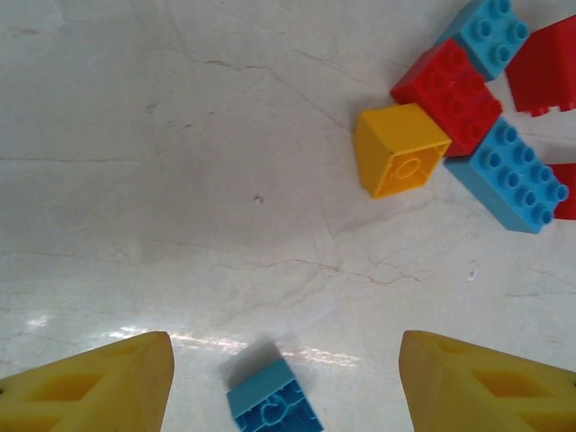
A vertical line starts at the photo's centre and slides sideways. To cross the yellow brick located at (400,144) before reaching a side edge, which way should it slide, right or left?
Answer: Right
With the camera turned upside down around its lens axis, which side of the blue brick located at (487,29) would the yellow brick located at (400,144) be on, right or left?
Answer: Right
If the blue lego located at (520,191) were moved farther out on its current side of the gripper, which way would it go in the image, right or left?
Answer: Right
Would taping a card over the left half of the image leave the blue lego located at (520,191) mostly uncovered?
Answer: Yes
